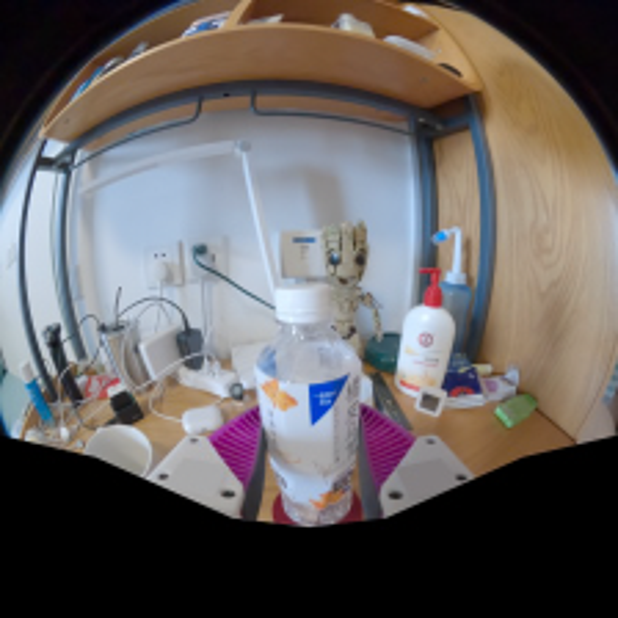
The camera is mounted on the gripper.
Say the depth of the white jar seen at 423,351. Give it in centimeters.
About 31.2 cm.
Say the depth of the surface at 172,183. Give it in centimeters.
About 36.3 cm.
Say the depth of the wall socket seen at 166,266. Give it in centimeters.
About 39.8 cm.
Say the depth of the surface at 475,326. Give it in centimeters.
About 38.8 cm.
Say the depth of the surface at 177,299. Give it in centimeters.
About 42.5 cm.
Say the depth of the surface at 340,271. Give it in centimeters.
About 33.1 cm.
